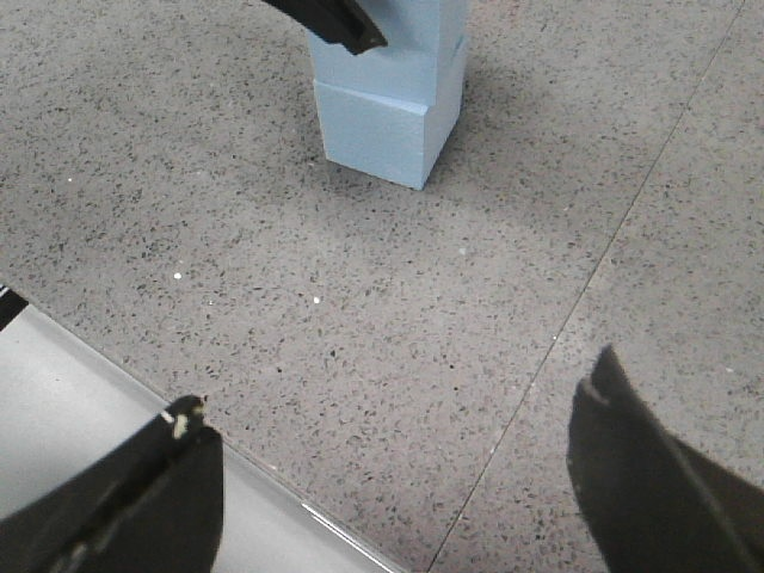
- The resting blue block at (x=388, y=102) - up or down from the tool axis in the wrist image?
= up
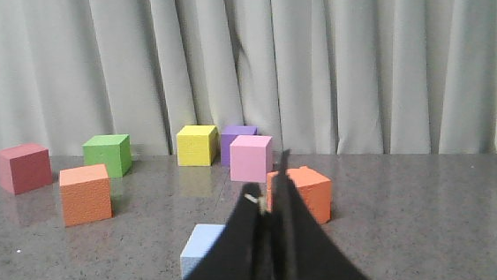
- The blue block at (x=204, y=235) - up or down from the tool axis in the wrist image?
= down
